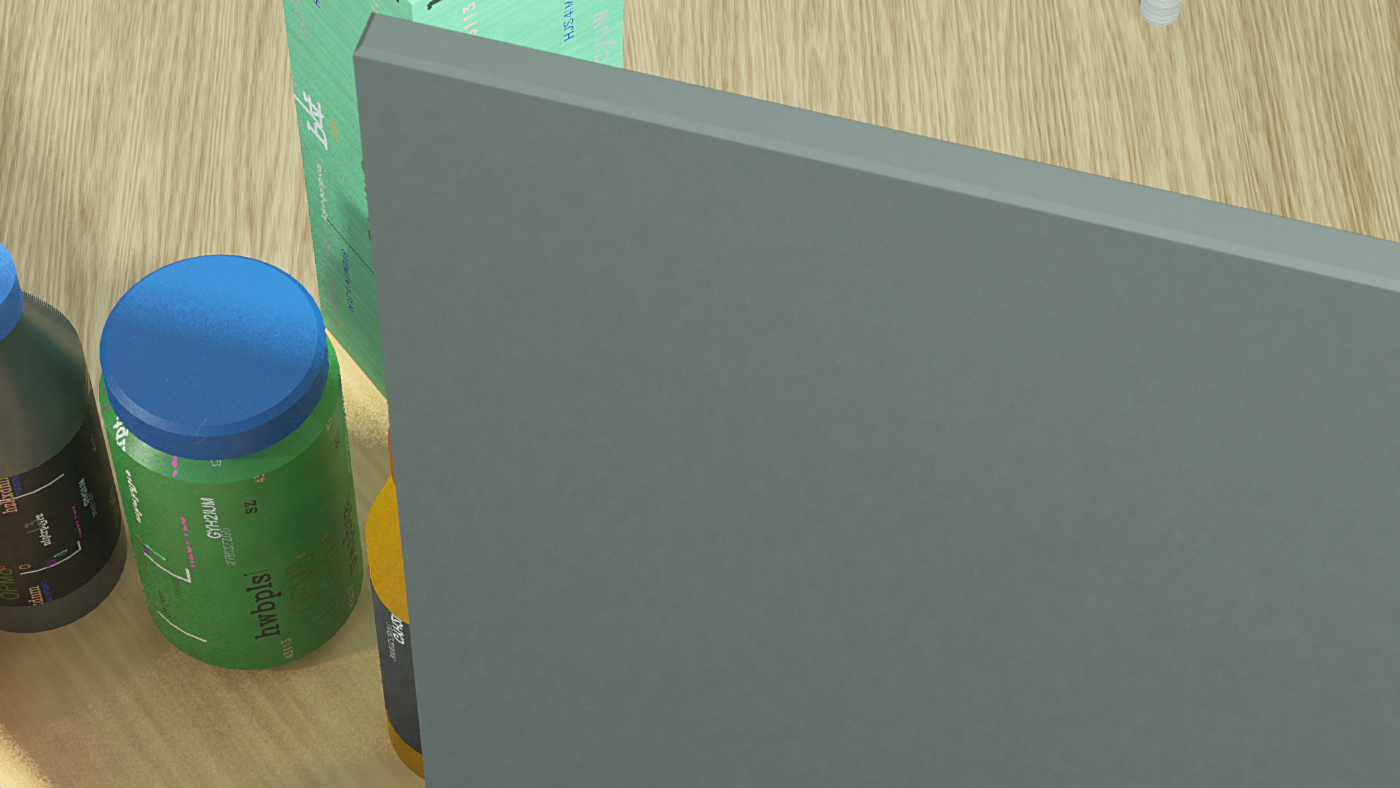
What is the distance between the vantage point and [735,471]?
1.552 ft

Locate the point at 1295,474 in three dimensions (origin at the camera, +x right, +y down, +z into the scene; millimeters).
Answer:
(83, 11, 436)

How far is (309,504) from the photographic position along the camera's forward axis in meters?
0.84

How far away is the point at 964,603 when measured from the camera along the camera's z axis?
48.6 centimetres

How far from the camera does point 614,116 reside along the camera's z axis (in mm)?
413

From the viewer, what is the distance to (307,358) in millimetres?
808

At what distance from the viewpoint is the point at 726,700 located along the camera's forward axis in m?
0.53

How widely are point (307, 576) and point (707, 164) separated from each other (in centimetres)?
46.6

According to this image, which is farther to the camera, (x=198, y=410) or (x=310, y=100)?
(x=310, y=100)

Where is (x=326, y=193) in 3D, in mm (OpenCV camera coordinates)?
(-108, -58, 897)

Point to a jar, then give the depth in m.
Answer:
[232,460], 0.808 m

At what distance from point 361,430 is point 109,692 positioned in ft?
0.37

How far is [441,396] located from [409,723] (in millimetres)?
388

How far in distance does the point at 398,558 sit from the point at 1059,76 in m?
1.44

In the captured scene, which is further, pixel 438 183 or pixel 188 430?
pixel 188 430

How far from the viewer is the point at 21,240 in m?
2.06

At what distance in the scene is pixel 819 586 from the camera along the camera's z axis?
493 mm
